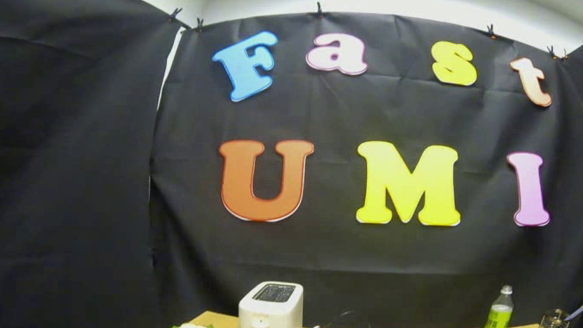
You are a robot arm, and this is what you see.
estimated depth of the spot at column 234, row 243: 33 inches.
the spot at column 446, row 265/the spot at column 239, row 76 farther from lens: The spot at column 239, row 76.
measured depth of the spot at column 315, row 149: 35 inches.
the spot at column 77, row 137 camera distance: 26 inches.
viewer distance to the spot at column 186, row 283: 31 inches.
the spot at column 234, row 243 to the spot at column 77, row 137 straight line: 26 inches.
point-to-point distance the spot at column 446, row 265–the spot at column 267, row 246: 23 inches.
dist the spot at column 239, row 76 to the spot at column 315, row 149: 18 inches.
